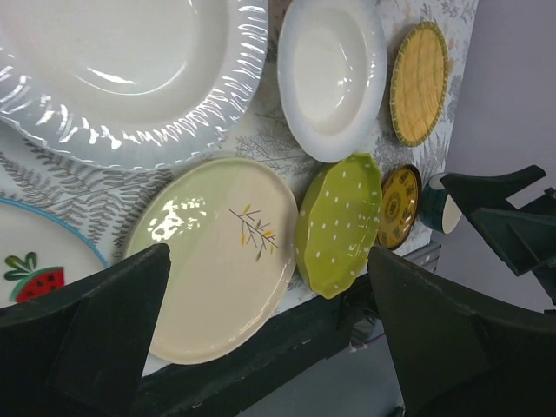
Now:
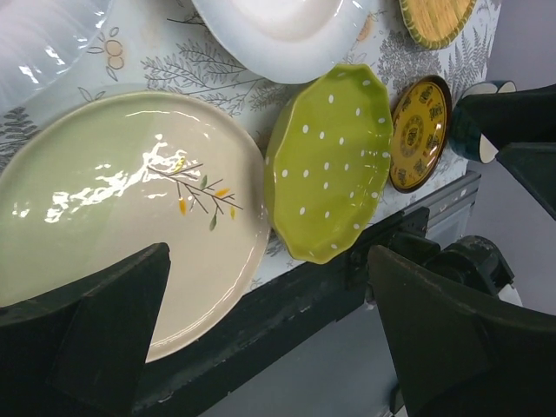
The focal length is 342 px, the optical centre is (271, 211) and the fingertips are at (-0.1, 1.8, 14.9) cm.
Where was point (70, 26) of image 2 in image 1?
[224, 119]
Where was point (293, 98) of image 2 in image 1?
[324, 172]
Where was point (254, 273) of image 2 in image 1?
[278, 300]
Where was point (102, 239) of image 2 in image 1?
[192, 256]
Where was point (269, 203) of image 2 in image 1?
[300, 245]
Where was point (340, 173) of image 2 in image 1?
[344, 229]
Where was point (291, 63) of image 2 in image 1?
[327, 149]
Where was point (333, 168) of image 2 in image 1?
[340, 224]
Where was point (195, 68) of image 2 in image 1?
[264, 145]
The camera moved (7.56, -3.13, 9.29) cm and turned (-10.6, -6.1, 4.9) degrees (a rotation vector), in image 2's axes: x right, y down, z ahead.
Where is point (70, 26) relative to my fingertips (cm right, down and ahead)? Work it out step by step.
Match in image 1: (224, 119)
Lens distortion: small
Without the rotation = (224, 119) rotated by (10.6, 6.1, -4.9) degrees = (248, 51)
Disparity in x = 248 − 70 = 178 px
Pixels from centre = 248 − 271 = -23 px
Depth = (focal length × move right − pixels from centre × move ahead) ÷ disparity = (342 × 7.56 − (-23) × 9.29) ÷ 178 = (2585.52 − (-213.67)) ÷ 178 = 2799.19 ÷ 178 = 15.7 cm
Right of the camera = (x − centre x) × depth ÷ focal length = (70 − 271) × 15.7 ÷ 342 = -9.2 cm
Down from the camera = (y − centre y) × depth ÷ focal length = (26 − 211) × 15.7 ÷ 342 = -8.5 cm
Offset = (right, down, depth) − fingertips = (-9.2, -8.5, 15.7) − (-0.1, 1.8, 14.9) = (-9.1, -10.3, 0.8) cm
Between the fingers? no
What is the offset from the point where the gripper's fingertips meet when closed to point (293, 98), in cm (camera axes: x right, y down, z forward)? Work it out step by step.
Match in image 1: (324, 172)
Lens distortion: small
Without the rotation = (324, 172) rotated by (10.6, 6.1, -4.9) degrees = (359, 98)
Disparity in x = 359 − 293 = 66 px
Pixels from centre = 359 − 271 = 88 px
Depth = (focal length × move right − pixels from centre × move ahead) ÷ disparity = (342 × 7.56 − 88 × 9.29) ÷ 66 = (2585.52 − 817.52) ÷ 66 = 1768 ÷ 66 = 26.8 cm
Right of the camera = (x − centre x) × depth ÷ focal length = (293 − 271) × 26.8 ÷ 342 = 1.7 cm
Down from the camera = (y − centre y) × depth ÷ focal length = (98 − 211) × 26.8 ÷ 342 = -8.9 cm
Offset = (right, down, depth) − fingertips = (1.7, -8.9, 26.8) − (-0.1, 1.8, 14.9) = (1.8, -10.7, 11.9) cm
Between the fingers? no
